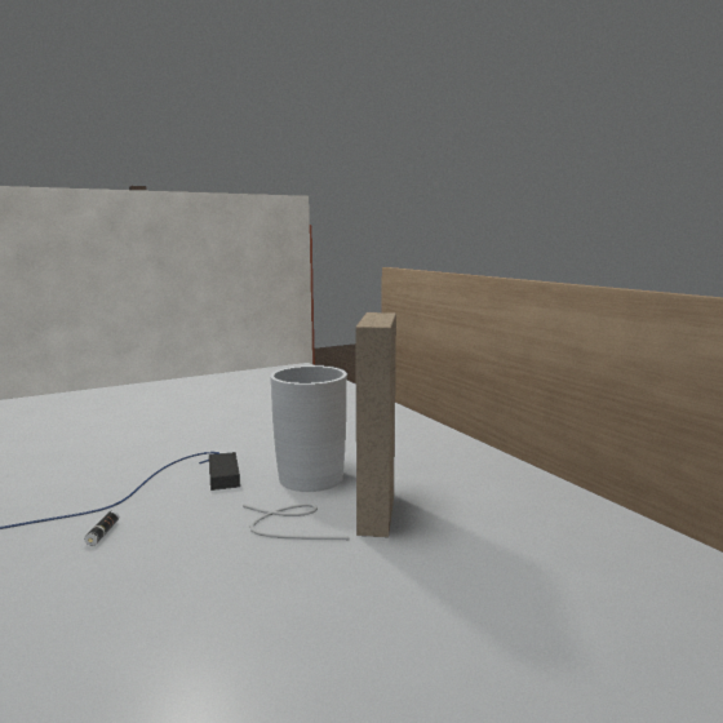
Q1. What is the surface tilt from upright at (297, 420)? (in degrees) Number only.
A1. 1

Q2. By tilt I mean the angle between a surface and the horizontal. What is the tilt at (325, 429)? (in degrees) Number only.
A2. 88

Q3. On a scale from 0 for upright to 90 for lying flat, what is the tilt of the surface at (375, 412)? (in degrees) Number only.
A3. 0

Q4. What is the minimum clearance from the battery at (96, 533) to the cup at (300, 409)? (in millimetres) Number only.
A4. 191

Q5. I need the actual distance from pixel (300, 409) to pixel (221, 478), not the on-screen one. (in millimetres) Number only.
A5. 139

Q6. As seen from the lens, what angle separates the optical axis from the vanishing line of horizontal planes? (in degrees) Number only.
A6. 13

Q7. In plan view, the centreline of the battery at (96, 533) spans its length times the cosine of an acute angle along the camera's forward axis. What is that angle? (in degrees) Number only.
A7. 2

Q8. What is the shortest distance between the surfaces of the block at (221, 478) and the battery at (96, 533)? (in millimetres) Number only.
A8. 113

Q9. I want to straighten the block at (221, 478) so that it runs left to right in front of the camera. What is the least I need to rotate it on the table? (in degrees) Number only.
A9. 74

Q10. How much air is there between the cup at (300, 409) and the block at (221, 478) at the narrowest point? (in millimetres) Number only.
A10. 48

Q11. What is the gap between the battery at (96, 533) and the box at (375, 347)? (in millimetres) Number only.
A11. 265

